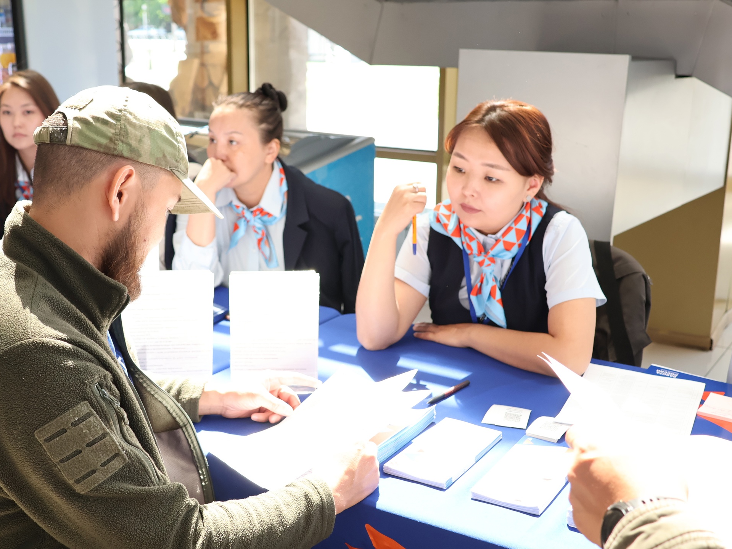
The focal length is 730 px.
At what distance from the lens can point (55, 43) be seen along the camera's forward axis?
4.76 meters

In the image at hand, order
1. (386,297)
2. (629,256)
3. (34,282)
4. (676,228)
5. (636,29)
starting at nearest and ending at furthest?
(34,282)
(386,297)
(629,256)
(636,29)
(676,228)

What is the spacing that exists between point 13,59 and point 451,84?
10.3ft

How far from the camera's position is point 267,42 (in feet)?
20.8

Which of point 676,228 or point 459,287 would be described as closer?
point 459,287

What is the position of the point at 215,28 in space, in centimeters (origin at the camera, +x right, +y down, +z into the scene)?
(-130, -213, 627)

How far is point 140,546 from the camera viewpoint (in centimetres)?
98

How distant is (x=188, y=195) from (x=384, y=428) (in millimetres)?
605

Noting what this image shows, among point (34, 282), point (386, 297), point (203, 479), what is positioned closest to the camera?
point (34, 282)

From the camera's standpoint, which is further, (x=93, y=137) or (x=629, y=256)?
(x=629, y=256)

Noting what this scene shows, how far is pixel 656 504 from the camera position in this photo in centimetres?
90

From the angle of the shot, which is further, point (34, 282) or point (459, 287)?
point (459, 287)

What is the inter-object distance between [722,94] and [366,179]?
1.80 metres

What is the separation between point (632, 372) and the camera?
1.90 metres

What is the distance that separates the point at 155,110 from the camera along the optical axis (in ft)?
3.75

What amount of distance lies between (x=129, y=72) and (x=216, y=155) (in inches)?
173

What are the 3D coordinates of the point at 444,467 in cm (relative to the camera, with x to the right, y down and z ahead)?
(15, 36, 139)

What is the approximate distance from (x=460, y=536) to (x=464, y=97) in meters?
2.32

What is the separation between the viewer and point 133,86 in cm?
317

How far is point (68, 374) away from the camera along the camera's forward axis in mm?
958

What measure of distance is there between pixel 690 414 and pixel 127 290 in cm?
123

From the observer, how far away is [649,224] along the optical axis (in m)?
4.38

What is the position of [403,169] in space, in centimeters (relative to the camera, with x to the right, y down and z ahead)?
(30, -85, 596)
